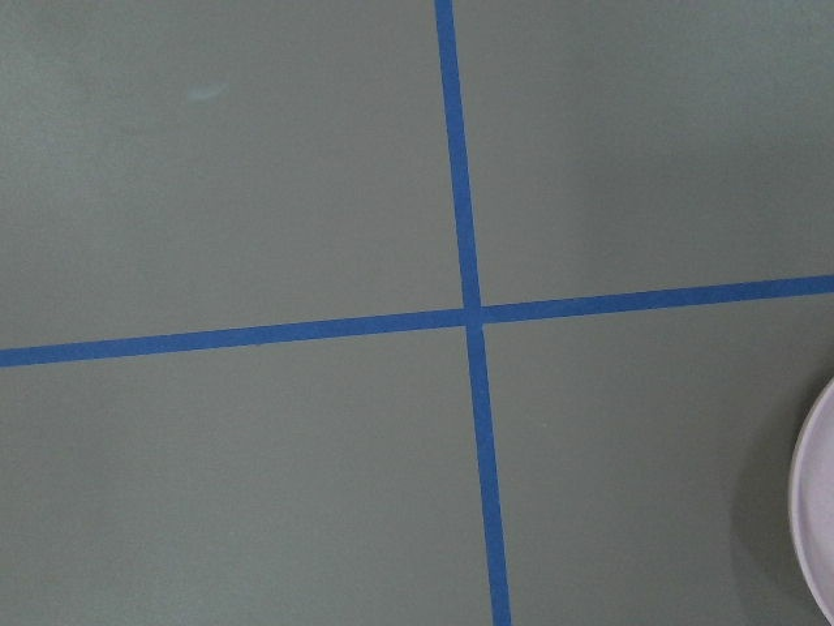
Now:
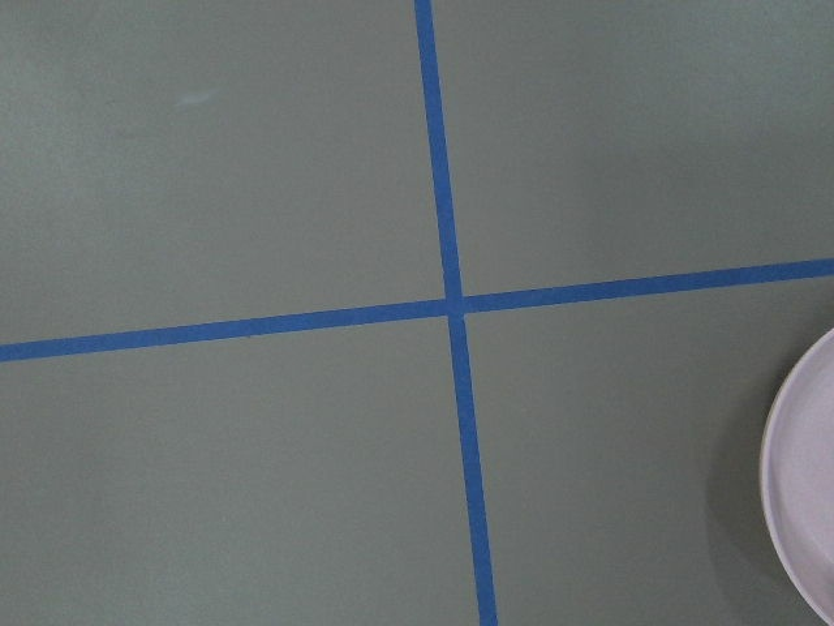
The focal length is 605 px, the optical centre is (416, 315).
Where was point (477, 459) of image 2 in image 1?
[494, 475]
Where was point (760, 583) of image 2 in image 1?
[784, 606]
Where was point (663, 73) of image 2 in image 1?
[695, 74]
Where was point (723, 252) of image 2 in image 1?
[754, 263]
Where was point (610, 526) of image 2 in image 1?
[631, 545]
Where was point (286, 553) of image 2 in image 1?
[295, 569]
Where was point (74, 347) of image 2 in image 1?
[77, 353]
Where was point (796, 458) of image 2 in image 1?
[825, 479]
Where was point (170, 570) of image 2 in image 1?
[175, 585]
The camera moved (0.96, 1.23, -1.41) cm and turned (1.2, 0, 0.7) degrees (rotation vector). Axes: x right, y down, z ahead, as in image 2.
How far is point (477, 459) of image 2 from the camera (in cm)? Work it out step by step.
Match in image 1: (494, 475)
Lens distortion: small
Without the rotation = (494, 475) rotated by (-1.2, 0, -0.7) degrees = (496, 488)
Shift in y = 488 - 459 = 29 px
Pixels from centre = 488 - 315 = 173 px
Depth = (focal length * move down - pixels from centre * move ahead) / shift = (605 * 1.23 - 173 * (-1.41)) / 29 = (744.15 - (-243.93)) / 29 = 988.08 / 29 = 34.1 cm
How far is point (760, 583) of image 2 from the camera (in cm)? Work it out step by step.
Match in image 1: (784, 606)
Lens distortion: small
Without the rotation = (784, 606) rotated by (-1.2, 0, -0.7) degrees = (791, 617)
Shift in y = 617 - 583 = 34 px
Pixels from centre = 617 - 315 = 302 px
Depth = (focal length * move down - pixels from centre * move ahead) / shift = (605 * 1.23 - 302 * (-1.41)) / 34 = (744.15 - (-425.82)) / 34 = 1169.97 / 34 = 34.4 cm
